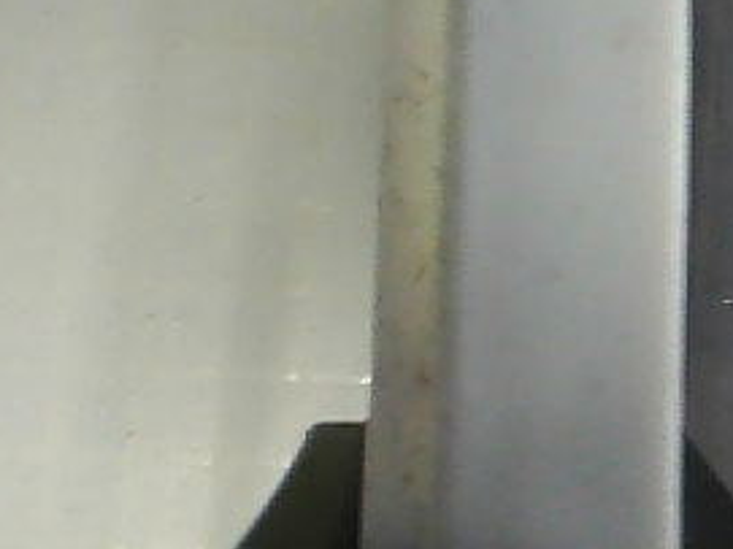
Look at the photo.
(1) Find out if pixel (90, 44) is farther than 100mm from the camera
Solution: yes
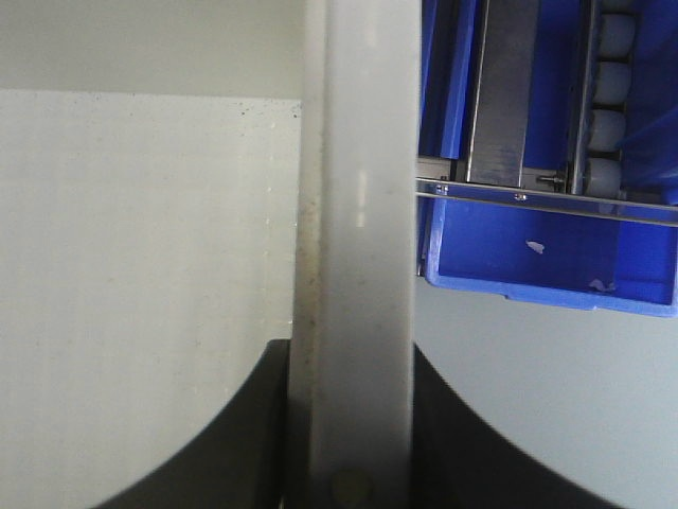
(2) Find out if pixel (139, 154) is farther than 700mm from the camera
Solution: no
